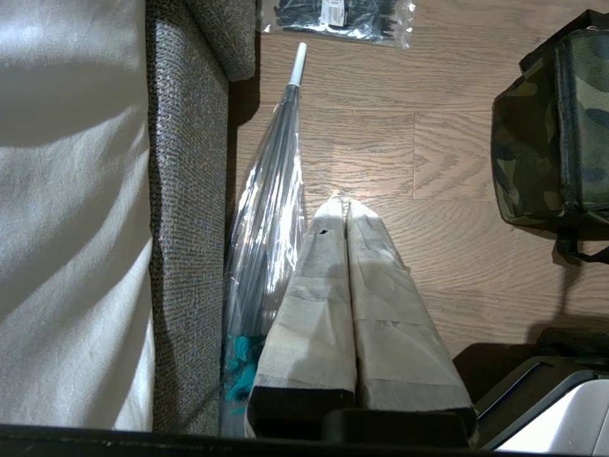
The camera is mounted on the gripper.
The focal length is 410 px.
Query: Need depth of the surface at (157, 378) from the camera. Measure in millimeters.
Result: 299 millimeters
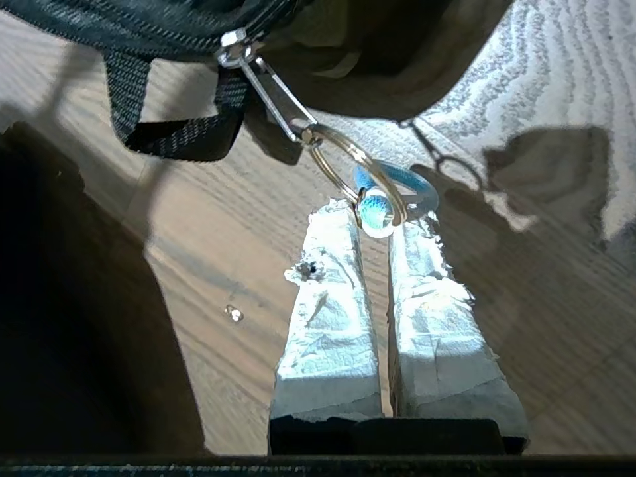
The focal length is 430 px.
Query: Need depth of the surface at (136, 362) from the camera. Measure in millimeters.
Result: 400 millimeters
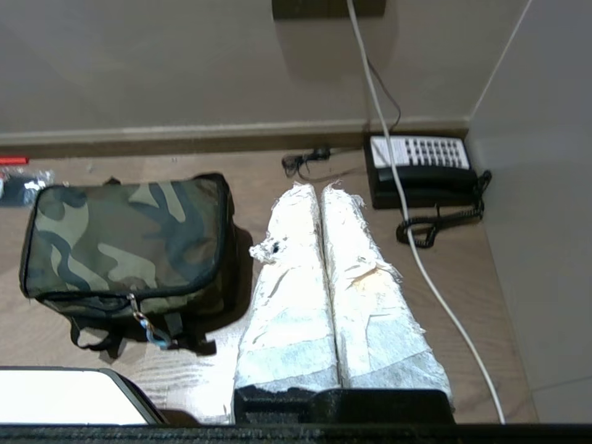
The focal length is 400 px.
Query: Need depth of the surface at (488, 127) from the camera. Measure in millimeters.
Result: 787 millimeters
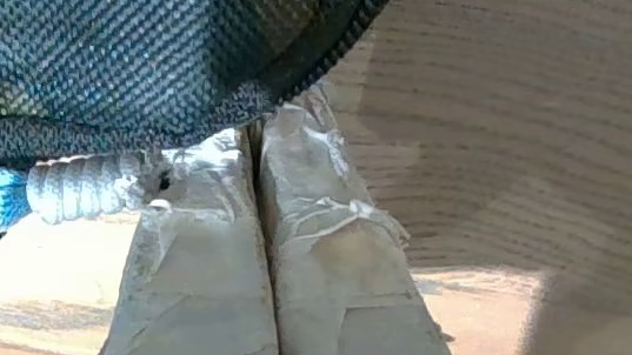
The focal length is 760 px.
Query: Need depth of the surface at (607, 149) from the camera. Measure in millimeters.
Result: 307 millimeters
